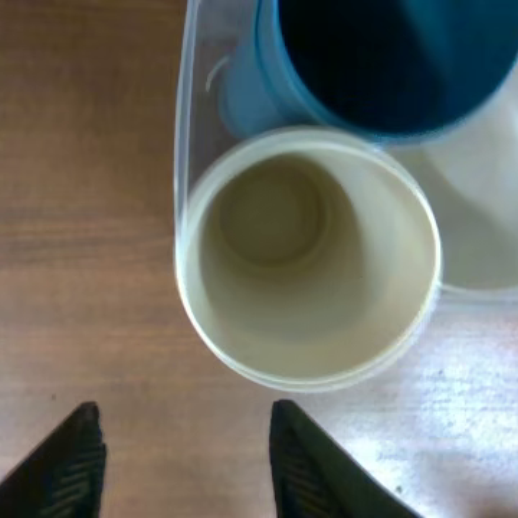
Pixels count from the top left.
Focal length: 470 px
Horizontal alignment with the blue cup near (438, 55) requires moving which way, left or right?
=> My answer: right.
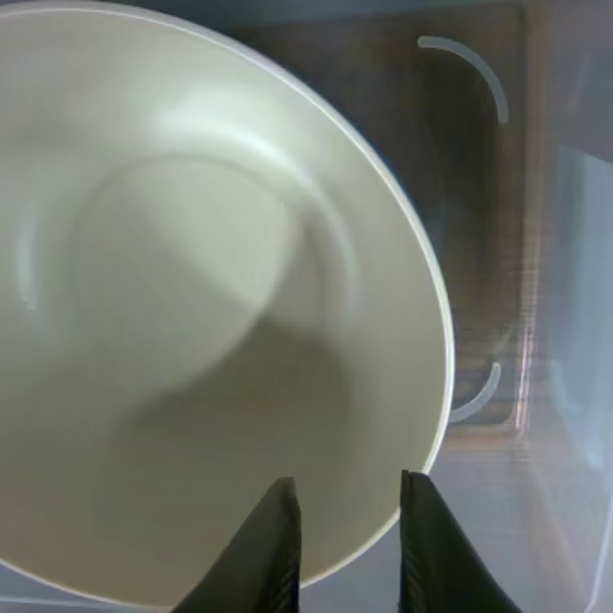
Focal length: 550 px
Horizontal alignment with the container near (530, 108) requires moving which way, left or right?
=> My answer: right.
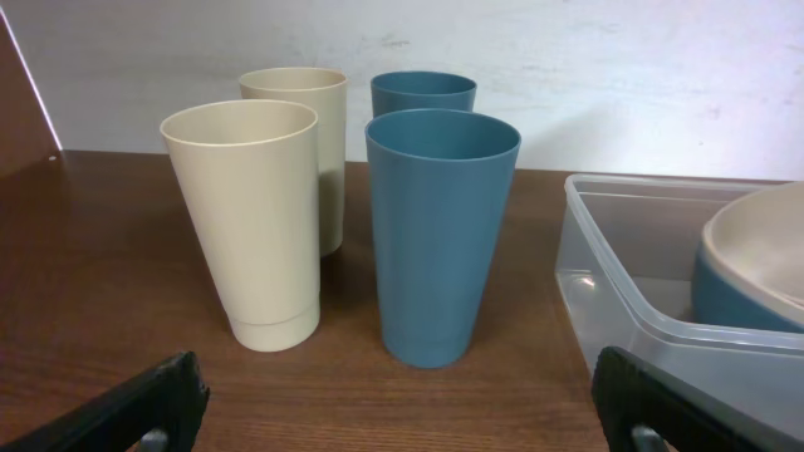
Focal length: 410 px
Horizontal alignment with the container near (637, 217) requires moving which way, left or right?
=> My answer: right.
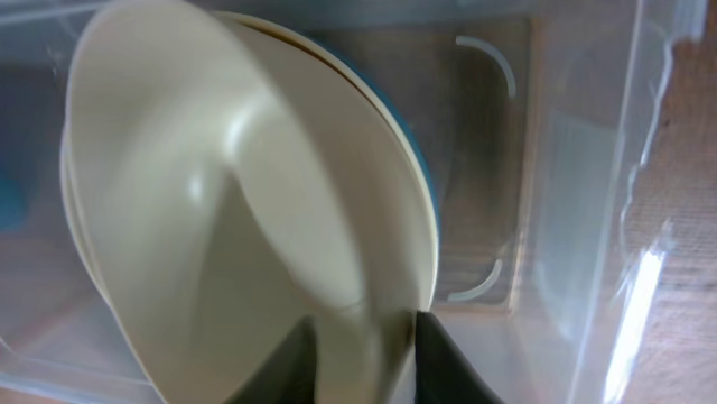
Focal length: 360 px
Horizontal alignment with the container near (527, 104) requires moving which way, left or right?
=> My answer: right.
